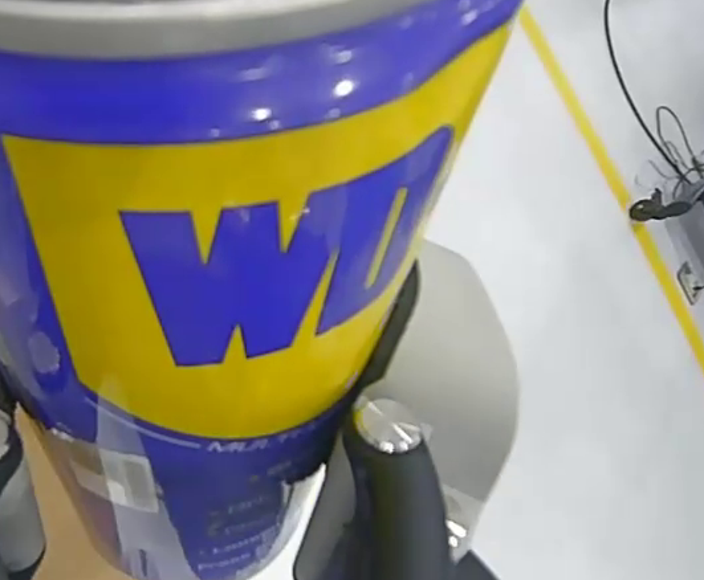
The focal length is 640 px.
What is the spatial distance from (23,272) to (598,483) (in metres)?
2.02

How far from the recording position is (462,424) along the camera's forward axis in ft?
0.31

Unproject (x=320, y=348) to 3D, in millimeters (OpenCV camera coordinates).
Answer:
(-4, 7, 77)

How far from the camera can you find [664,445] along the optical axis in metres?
2.17

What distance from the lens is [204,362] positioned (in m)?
0.07

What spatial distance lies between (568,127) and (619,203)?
0.31m

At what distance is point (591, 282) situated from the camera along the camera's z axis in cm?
209.3

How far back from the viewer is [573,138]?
221.6cm

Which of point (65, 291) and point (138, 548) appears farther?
point (138, 548)

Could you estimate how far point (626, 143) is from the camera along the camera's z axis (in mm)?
2449

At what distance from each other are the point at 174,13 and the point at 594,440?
2.03 m

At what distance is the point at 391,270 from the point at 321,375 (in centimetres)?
1.6

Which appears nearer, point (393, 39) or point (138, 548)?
point (393, 39)

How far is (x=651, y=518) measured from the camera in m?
2.03

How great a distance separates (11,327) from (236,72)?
0.04 meters

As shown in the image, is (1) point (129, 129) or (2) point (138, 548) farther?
(2) point (138, 548)

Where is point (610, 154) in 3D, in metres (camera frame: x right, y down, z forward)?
(0.830, -0.446, 2.354)

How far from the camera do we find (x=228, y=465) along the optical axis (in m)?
0.09

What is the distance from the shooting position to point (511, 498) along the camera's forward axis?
1.65 meters

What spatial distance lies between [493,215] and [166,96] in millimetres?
1845

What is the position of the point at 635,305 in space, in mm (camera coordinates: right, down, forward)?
(854, 51, 2232)
